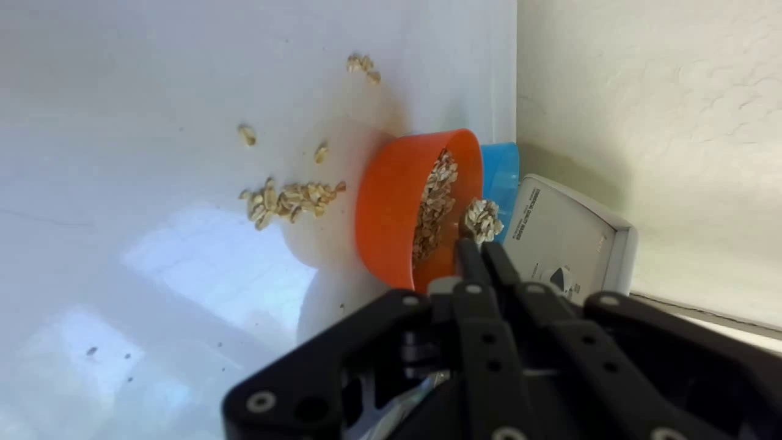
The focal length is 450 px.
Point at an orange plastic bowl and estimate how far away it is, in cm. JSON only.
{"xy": [398, 172], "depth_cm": 25.6}
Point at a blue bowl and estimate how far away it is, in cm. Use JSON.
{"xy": [498, 153], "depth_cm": 37.5}
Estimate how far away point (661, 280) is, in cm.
76.1
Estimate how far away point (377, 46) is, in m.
0.26
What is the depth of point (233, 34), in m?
0.17
